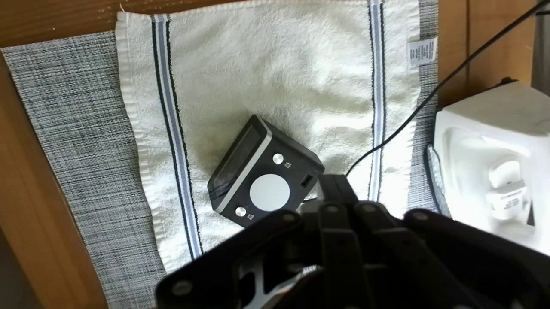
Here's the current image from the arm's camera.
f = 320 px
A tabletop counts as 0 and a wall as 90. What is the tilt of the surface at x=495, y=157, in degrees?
About 46 degrees.

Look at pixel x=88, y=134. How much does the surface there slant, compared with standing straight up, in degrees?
About 88 degrees.

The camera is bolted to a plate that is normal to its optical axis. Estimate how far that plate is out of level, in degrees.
About 18 degrees.

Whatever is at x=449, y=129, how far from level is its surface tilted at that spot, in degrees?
About 73 degrees.

